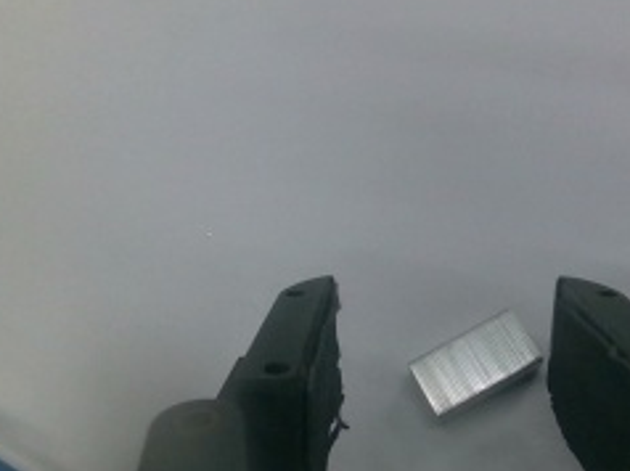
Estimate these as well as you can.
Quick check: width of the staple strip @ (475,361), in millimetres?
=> Maybe 12 millimetres.
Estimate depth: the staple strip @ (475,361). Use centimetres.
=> About 11.3 centimetres from the camera.
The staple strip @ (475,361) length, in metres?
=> I'd guess 0.023 metres.
